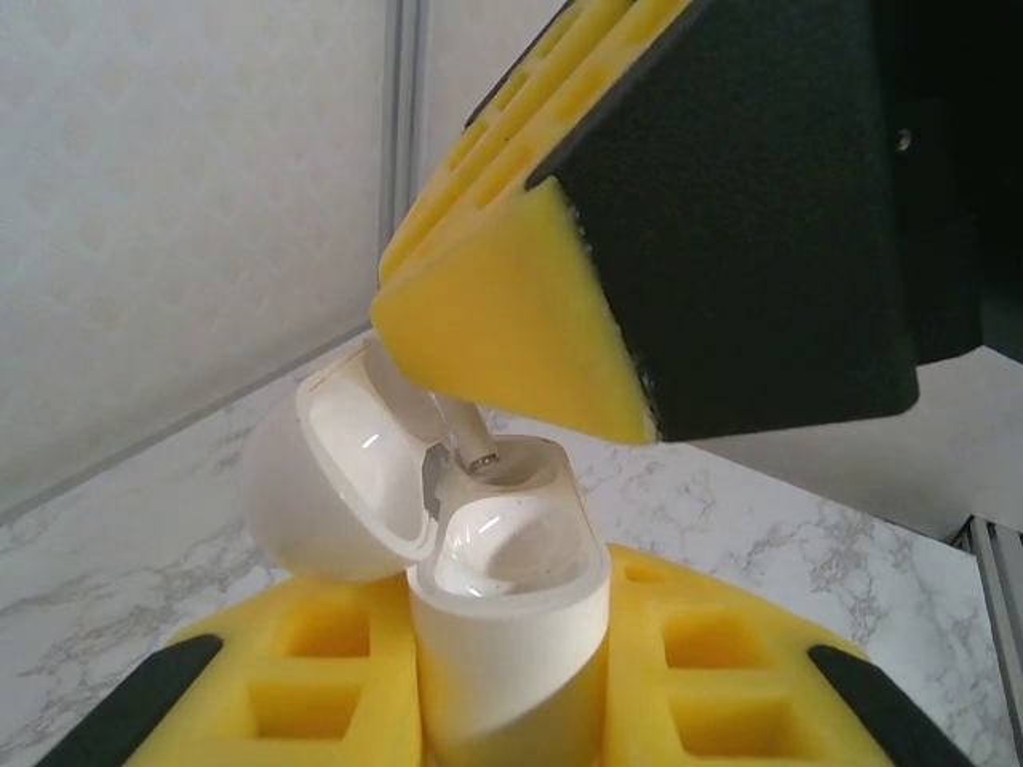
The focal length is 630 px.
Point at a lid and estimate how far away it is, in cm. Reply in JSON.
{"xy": [342, 462], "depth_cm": 6.7}
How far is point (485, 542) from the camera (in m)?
0.068
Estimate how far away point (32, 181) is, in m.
0.428
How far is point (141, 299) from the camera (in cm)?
54.1
